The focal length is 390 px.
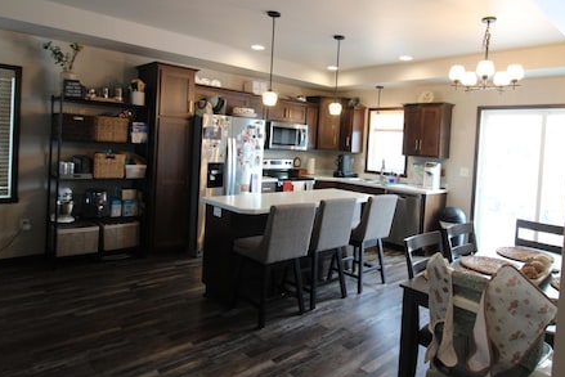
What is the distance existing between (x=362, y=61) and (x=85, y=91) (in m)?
3.64

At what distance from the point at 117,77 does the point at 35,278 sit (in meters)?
2.43

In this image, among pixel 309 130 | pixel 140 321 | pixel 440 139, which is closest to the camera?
pixel 140 321

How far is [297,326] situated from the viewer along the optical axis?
10.6 ft

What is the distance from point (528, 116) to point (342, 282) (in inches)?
130

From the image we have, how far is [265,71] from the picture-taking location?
18.8ft

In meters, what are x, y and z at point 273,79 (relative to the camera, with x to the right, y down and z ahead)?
(-0.13, -1.79, 6.21)

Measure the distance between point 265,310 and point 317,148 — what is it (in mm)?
3958

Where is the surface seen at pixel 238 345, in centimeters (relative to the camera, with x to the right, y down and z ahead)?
(-30, 113, 295)

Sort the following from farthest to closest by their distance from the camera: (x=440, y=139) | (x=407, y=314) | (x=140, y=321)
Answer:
(x=440, y=139), (x=140, y=321), (x=407, y=314)

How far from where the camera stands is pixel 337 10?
3.51m

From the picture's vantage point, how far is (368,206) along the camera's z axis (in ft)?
12.3

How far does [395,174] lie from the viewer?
20.4 feet

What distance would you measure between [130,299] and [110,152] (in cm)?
210

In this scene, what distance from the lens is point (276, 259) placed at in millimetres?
3107

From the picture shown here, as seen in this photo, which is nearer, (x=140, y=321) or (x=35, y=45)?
(x=140, y=321)

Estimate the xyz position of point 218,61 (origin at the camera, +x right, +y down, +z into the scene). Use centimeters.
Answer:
(-85, -172, 520)

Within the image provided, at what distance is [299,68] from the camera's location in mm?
6131

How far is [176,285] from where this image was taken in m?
4.10

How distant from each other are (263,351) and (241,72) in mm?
4225

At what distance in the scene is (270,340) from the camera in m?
3.02

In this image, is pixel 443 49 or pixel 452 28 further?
pixel 443 49
